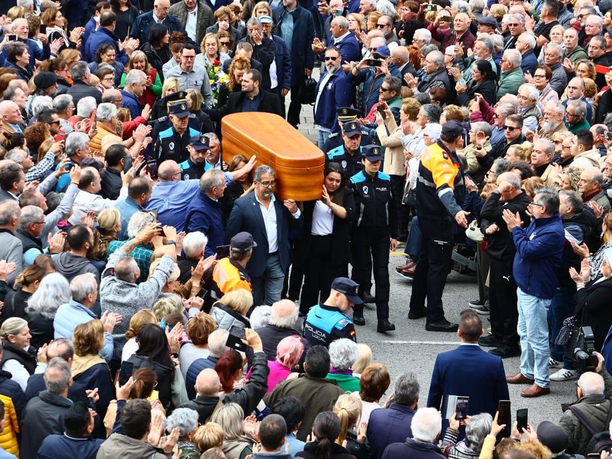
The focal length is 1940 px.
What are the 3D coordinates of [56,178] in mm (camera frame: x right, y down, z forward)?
(-2627, -537, 20382)

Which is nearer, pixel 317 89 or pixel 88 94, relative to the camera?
pixel 88 94

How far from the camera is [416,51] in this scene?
30901 mm

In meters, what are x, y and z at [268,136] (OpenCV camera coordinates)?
(-0.42, -1.02, 21.41)

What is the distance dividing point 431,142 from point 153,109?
4198 millimetres

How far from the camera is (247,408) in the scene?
13767mm

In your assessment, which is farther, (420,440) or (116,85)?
(116,85)

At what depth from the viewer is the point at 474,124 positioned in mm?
24119

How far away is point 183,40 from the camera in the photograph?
28990 mm

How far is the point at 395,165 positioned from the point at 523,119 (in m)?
1.90

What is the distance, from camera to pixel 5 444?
13357mm

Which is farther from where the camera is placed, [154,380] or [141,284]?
[141,284]

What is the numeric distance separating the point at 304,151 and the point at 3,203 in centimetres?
411

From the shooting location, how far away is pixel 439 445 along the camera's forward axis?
1425cm

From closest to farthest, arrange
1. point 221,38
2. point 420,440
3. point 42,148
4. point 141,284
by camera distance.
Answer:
point 420,440 → point 141,284 → point 42,148 → point 221,38

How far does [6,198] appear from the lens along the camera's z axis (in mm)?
18852

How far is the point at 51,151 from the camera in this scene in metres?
21.1

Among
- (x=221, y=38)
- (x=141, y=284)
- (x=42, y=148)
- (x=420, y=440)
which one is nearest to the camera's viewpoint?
(x=420, y=440)

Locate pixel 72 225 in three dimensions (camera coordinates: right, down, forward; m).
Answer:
(-2.25, -0.04, 18.76)

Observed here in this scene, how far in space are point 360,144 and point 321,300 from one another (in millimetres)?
2151

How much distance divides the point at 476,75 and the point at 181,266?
10.5 metres

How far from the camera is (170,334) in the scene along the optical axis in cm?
1503

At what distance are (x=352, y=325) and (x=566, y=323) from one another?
319cm
